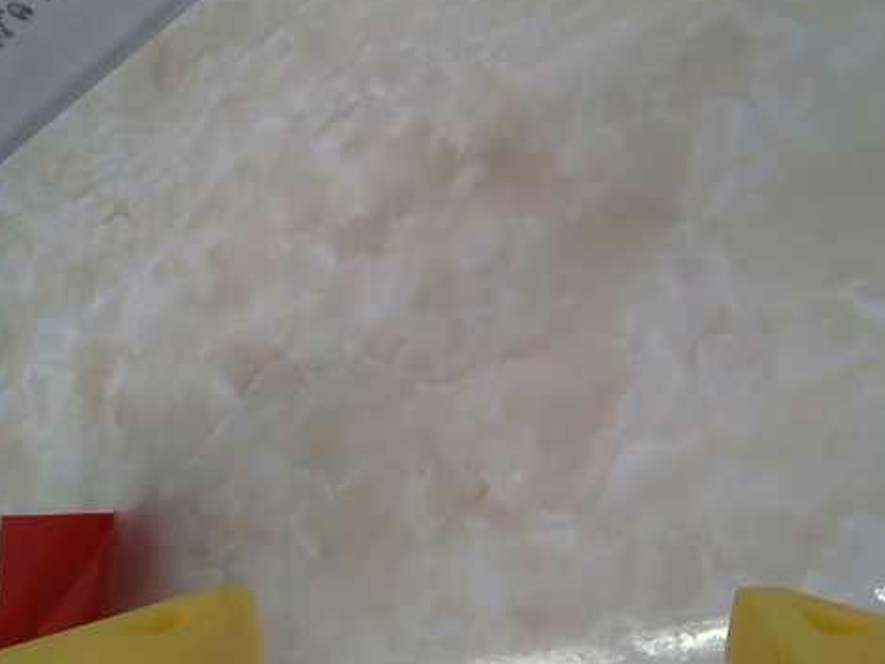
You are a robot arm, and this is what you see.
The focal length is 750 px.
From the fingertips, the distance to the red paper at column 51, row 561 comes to 12 in.
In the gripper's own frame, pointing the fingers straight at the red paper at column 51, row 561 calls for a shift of 8 in left and 6 in down.
